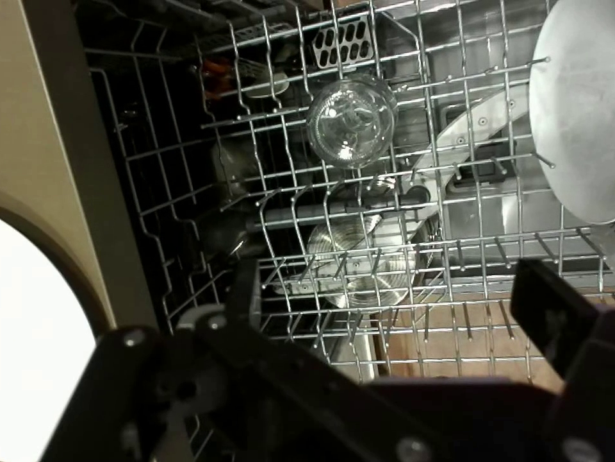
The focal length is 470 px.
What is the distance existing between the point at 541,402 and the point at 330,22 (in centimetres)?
51.2

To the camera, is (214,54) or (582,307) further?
(214,54)

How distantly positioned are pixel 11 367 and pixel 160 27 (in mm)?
364

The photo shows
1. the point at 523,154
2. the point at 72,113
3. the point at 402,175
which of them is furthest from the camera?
the point at 402,175

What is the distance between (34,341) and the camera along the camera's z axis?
32.6 centimetres

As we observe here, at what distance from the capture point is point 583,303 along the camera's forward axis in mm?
128

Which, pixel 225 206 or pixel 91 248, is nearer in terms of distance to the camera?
pixel 91 248

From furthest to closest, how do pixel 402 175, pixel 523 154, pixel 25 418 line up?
1. pixel 402 175
2. pixel 523 154
3. pixel 25 418

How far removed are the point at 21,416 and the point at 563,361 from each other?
37.7 centimetres

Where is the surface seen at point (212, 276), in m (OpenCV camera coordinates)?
(-0.124, 0.060, 0.612)

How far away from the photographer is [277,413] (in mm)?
91

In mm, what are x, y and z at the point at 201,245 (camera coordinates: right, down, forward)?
(-123, 17, 542)

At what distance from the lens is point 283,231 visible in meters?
0.600

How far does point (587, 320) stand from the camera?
0.125 metres

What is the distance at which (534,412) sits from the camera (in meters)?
0.088

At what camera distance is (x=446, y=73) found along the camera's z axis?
554 millimetres

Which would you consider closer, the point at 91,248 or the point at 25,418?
the point at 91,248

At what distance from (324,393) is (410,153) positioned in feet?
1.615

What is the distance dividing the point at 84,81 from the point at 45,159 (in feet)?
0.188

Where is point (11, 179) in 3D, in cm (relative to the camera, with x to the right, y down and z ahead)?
(-18.9, -3.3, 29.9)

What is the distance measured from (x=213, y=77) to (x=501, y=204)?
0.379 metres

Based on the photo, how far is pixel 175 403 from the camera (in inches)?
4.43

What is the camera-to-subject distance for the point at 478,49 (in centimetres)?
52.0
